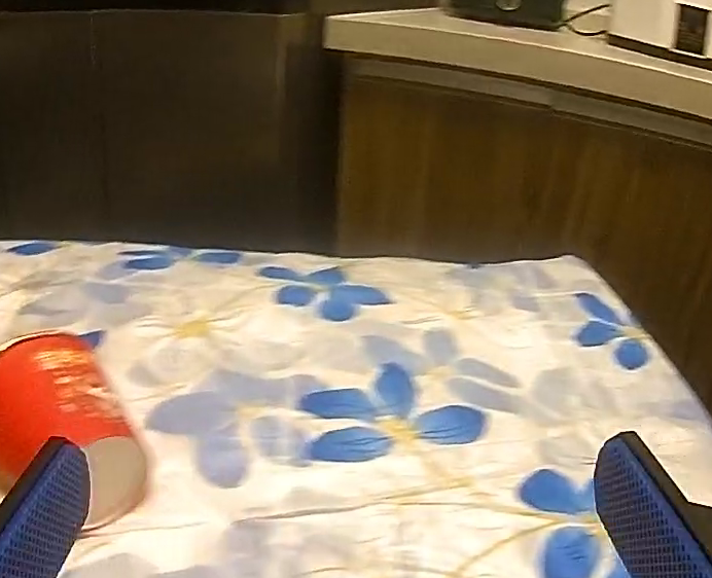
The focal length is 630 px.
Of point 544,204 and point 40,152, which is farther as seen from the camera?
point 40,152

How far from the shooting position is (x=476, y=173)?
91.7 centimetres

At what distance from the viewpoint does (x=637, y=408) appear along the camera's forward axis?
38.3cm

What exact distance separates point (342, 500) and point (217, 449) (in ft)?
0.227

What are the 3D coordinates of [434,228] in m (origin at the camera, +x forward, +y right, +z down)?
(0.983, 0.122, -0.093)

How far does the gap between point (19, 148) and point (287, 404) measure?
1053 mm

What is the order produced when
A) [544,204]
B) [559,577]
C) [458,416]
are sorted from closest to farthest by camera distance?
[559,577], [458,416], [544,204]

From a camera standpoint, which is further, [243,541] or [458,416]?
[458,416]

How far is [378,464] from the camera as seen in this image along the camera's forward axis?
0.307 m

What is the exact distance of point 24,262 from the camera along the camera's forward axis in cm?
46.7

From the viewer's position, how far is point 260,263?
50.3cm

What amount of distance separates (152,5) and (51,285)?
0.604 m

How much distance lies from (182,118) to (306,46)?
221 mm

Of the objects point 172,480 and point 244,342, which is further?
point 244,342

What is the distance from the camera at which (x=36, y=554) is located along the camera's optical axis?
85mm

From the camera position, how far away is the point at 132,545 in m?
0.248

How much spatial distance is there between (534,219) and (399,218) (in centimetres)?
21.5

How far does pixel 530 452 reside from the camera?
0.331 meters

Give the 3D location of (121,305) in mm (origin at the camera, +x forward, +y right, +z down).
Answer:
(415, -160, 12)

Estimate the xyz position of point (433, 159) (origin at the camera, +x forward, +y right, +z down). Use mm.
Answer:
(935, 117, -193)

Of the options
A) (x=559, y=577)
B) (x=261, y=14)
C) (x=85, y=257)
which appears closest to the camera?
(x=559, y=577)

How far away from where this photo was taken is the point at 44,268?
0.458 m

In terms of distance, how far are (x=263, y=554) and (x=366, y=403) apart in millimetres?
119
